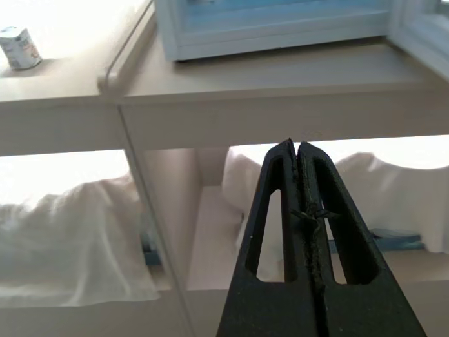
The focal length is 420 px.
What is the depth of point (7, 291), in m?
0.951
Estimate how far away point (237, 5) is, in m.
0.685
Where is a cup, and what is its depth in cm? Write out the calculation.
Position in the image: (19, 47)
Edges: (5, 54), (32, 40)
Span in the image = sqrt((32 - 5)**2 + (54 - 40)**2) = 30 px
Real span ~ 4.8 cm
Distance from the camera = focal length * real span / span in the image = 420 * 4.8 / 30 = 67.2 cm
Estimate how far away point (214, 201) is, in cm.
111.1
